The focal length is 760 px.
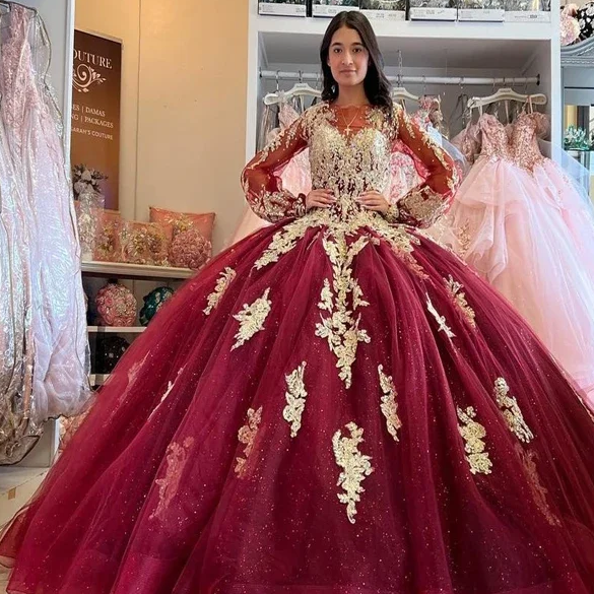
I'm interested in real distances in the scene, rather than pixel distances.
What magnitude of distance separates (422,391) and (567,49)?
2.44m

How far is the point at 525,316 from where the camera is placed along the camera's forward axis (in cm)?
283

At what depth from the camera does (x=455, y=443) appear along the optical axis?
143 centimetres

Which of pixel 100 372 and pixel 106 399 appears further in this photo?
pixel 100 372

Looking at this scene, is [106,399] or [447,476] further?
[106,399]

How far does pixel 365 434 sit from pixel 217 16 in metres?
3.22

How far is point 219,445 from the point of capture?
1.46 meters

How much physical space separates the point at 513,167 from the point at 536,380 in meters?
1.69

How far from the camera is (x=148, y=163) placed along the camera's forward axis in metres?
4.04

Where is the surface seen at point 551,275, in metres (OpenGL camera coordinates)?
(0.98, 0.08, -2.86)

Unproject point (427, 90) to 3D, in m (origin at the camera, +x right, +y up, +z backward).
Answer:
(0.66, 1.03, -3.77)

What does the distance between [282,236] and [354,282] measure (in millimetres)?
291

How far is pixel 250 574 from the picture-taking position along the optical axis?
128 cm

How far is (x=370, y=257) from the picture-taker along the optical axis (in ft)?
5.86

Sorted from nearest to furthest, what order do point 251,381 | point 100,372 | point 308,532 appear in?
point 308,532 < point 251,381 < point 100,372

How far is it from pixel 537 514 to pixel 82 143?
10.3 feet

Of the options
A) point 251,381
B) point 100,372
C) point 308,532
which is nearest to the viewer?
point 308,532

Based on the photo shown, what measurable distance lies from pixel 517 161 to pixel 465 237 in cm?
45

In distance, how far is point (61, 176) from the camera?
2.55 m

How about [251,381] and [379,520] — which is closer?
[379,520]

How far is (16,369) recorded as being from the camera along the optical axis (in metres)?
2.22

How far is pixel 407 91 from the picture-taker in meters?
3.53

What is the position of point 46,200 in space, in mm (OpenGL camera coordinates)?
(-800, 308, -2461)
